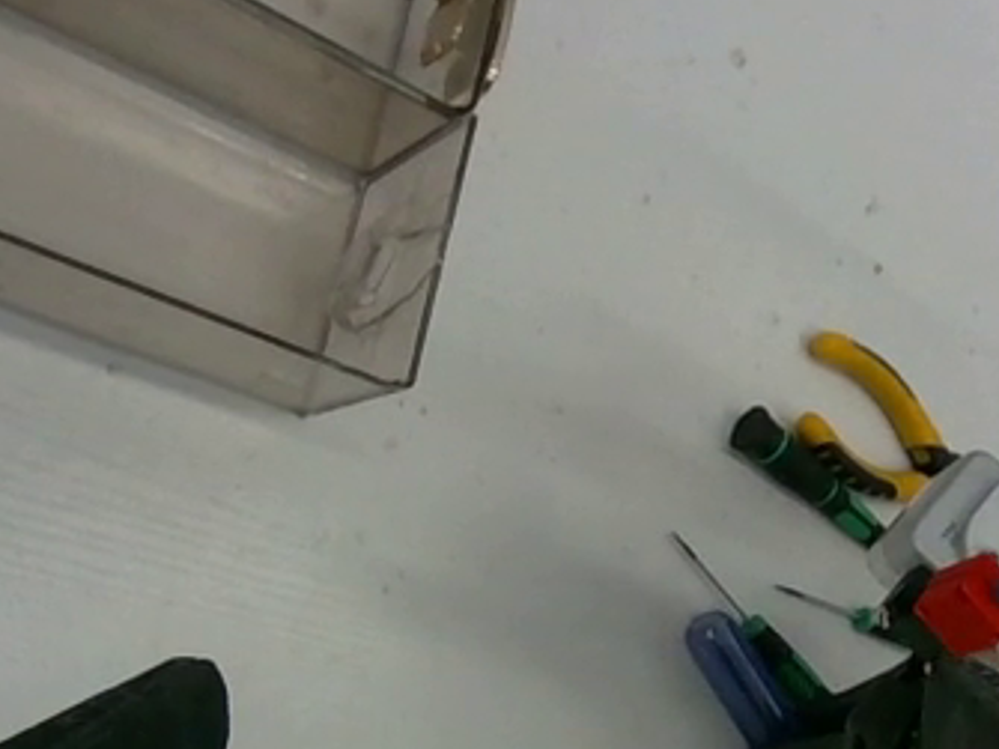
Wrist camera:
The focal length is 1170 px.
**Which way should a virtual pan shift the view, right or left, so that the screwdriver near column 797, row 678 drifts toward the centre?**
Right.

**Is it false that the screwdriver near column 797, row 678 sits right of the photo's centre?**
No.

